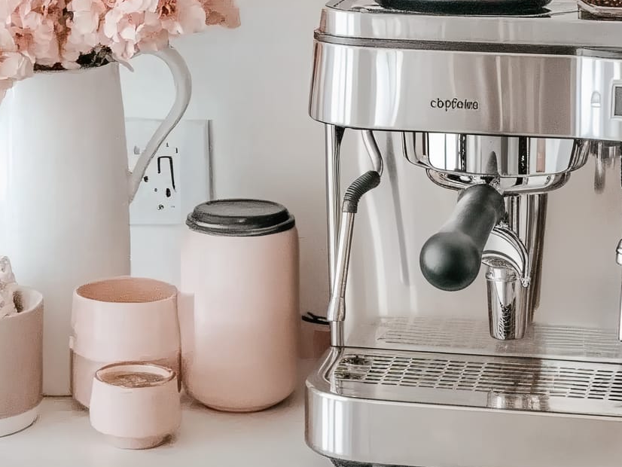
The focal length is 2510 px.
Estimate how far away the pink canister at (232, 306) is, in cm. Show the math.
Opposite edges: (239, 199), (239, 413)
Actual size ≈ 17.6 cm
Size in the image = 413 − 199 = 214 px
Distance from the camera = focal length × actual size / size in the image = 2510 × 17.6 / 214 = 206.4 cm
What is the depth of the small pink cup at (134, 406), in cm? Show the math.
Opposite edges: (88, 408), (180, 407)
Actual size ≈ 7.3 cm
Size in the image = √((180 − 88)² + (408 − 407)²) = 92 px
Distance from the camera = focal length × actual size / size in the image = 2510 × 7.3 / 92 = 199.2 cm
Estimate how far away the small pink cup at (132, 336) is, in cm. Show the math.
Opposite edges: (87, 283), (87, 408)
Actual size ≈ 10.2 cm
Size in the image = 408 − 283 = 125 px
Distance from the camera = focal length × actual size / size in the image = 2510 × 10.2 / 125 = 204.8 cm
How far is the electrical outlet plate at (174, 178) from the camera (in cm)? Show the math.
Opposite edges: (154, 119), (154, 225)
Actual size ≈ 9.7 cm
Size in the image = 225 − 119 = 106 px
Distance from the camera = focal length × actual size / size in the image = 2510 × 9.7 / 106 = 229.7 cm
